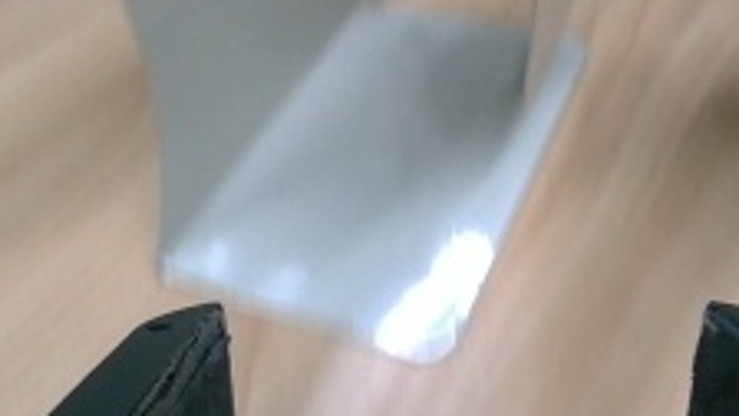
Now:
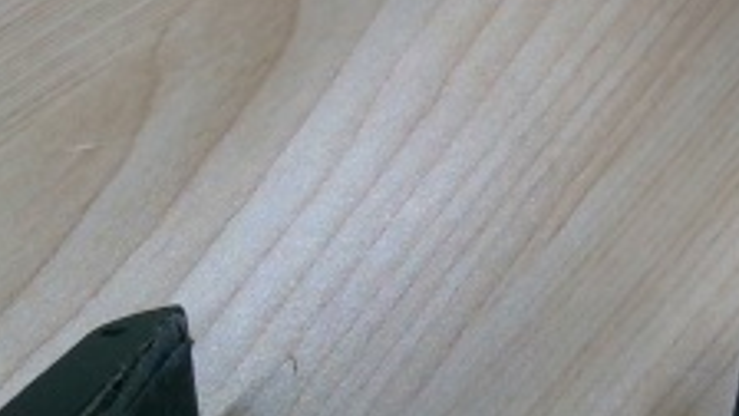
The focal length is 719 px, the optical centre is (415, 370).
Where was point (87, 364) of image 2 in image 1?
on the gripper
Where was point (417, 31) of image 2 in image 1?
[343, 412]
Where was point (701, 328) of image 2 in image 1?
out of view
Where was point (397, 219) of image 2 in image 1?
out of view
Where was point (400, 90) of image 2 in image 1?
out of view
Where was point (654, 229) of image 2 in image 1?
out of view
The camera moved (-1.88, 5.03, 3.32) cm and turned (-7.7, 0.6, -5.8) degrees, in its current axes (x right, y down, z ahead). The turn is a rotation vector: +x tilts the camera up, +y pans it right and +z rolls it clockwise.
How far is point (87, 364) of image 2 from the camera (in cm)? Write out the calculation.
Match in image 1: it moves with the camera, so can't triangulate
Depth by eye ≈ 7.5 cm
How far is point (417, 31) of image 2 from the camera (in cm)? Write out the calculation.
Match in image 1: (343, 412)
Lens distortion: small
Corrected for the turn = (343, 412) rotated by (7.7, -0.6, 5.8) degrees = (336, 307)
Disparity in y = 307 - 31 = 276 px
Pixels from centre = 307 - 370 = -63 px
Depth = (focal length × move down - pixels from centre × move ahead) / disparity = (719 × 5.03 - (-63) × 3.32) / 276 = (3616.57 - (-209.16)) / 276 = 3825.73 / 276 = 13.9 cm
